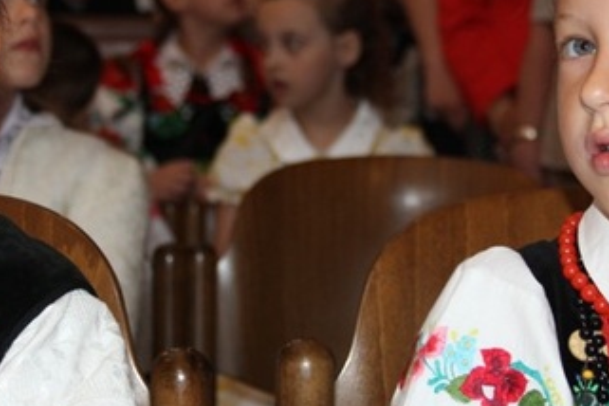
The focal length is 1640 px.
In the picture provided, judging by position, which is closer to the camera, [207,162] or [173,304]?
[173,304]

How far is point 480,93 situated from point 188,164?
0.64 m

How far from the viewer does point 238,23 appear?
4.24 m

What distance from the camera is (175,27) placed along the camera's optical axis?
4280mm

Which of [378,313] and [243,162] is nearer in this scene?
[378,313]

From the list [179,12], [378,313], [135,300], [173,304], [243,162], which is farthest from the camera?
[179,12]

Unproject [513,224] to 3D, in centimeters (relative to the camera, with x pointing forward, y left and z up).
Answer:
(161, -20, -2)

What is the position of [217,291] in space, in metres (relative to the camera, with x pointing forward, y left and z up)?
(2.00, 0.11, -0.11)

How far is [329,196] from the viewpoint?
2.14 meters

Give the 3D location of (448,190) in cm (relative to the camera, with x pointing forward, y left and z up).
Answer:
(218, -19, 2)

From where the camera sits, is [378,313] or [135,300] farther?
[135,300]

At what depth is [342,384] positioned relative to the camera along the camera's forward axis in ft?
4.74

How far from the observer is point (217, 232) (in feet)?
8.81

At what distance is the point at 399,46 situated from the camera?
13.8 feet

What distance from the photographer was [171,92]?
4.07m

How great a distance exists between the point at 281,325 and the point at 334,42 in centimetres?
166

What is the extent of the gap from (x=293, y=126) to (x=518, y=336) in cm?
219

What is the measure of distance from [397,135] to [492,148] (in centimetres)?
21

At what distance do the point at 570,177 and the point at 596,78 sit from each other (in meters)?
1.41

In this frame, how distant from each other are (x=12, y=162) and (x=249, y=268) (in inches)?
22.1

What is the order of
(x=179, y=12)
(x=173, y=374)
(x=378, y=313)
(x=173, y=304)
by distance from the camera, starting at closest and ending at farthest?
(x=173, y=374), (x=378, y=313), (x=173, y=304), (x=179, y=12)

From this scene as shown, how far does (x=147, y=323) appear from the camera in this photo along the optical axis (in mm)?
2398

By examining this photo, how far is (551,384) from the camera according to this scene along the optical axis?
136 cm
